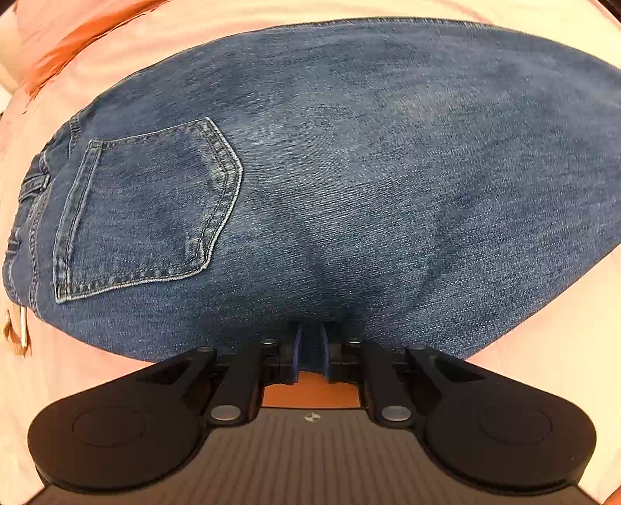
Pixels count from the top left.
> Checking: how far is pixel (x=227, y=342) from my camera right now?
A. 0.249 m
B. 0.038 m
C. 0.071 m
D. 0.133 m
D
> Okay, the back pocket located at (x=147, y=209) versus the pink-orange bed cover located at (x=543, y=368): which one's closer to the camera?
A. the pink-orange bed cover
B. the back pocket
A
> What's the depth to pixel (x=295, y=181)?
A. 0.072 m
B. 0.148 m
B
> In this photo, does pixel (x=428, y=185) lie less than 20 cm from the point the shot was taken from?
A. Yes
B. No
A
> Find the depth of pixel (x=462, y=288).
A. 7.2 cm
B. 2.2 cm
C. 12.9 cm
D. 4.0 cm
C
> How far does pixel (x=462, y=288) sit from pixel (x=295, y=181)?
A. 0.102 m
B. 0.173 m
A
